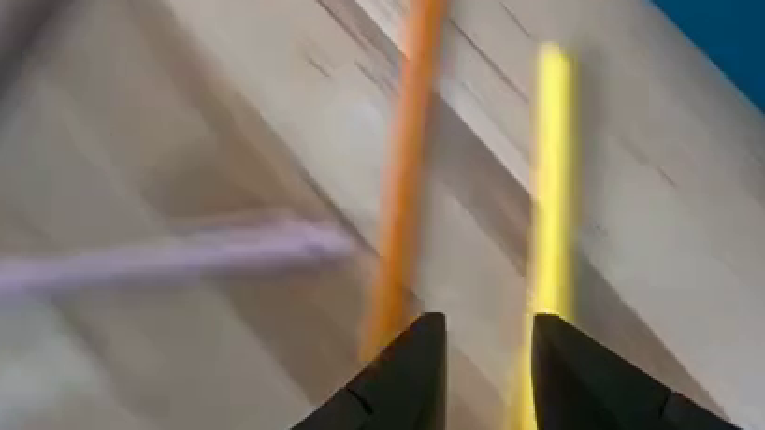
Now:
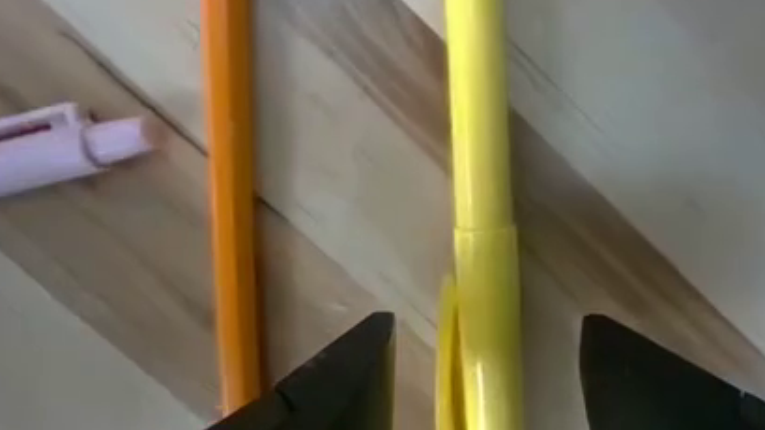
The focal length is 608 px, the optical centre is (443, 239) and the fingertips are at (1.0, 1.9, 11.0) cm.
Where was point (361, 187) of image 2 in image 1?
[471, 286]
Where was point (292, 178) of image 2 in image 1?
[428, 277]
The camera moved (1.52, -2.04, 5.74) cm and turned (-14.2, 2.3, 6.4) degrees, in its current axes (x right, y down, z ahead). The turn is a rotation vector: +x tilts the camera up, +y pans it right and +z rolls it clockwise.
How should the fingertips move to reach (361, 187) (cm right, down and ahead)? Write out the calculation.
Match in image 1: (471, 286)
Lens distortion: small
With the camera's turn undone = (471, 286) rotated by (14.2, -2.3, -6.4) degrees = (443, 132)
Parallax in x = 443 - 361 = 82 px
Pixels from centre = 443 - 443 = 0 px
Depth = (focal length * move right - pixels from centre * move ahead) / parallax = (608 * 1.52 - 0 * 5.74) / 82 = (924.16 - 0) / 82 = 924.16 / 82 = 11.3 cm
Right of the camera = (x - centre x) * depth / focal length = (361 - 443) * 11.3 / 608 = -1.5 cm
Down from the camera = (y - centre y) * depth / focal length = (187 - 239) * 11.3 / 608 = -1.0 cm
Offset = (right, down, depth) - fingertips = (-1.5, -1.0, 11.3) - (1.0, 1.9, 11.0) = (-2.5, -2.9, 0.3) cm
Between the fingers? no
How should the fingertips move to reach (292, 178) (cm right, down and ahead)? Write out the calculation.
Match in image 1: (428, 277)
Lens distortion: small
With the camera's turn undone = (428, 277) rotated by (14.2, -2.3, -6.4) degrees = (399, 128)
Parallax in x = 399 - 292 = 107 px
Pixels from centre = 399 - 443 = -44 px
Depth = (focal length * move right - pixels from centre * move ahead) / parallax = (608 * 1.52 - (-44) * 5.74) / 107 = (924.16 - (-252.56)) / 107 = 1176.72 / 107 = 11.0 cm
Right of the camera = (x - centre x) * depth / focal length = (292 - 443) * 11.0 / 608 = -2.7 cm
Down from the camera = (y - centre y) * depth / focal length = (178 - 239) * 11.0 / 608 = -1.1 cm
Offset = (right, down, depth) - fingertips = (-2.7, -1.1, 11.0) - (1.0, 1.9, 11.0) = (-3.7, -3.0, 0.0) cm
Between the fingers? no
